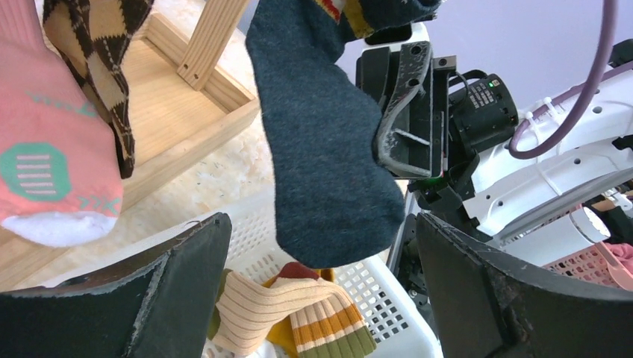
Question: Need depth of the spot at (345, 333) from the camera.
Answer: roughly 32.1 centimetres

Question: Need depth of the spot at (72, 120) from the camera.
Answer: roughly 24.0 centimetres

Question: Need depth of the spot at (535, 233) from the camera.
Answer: roughly 69.1 centimetres

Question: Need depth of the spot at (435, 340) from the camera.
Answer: roughly 36.1 centimetres

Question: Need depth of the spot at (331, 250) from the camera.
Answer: roughly 15.6 centimetres

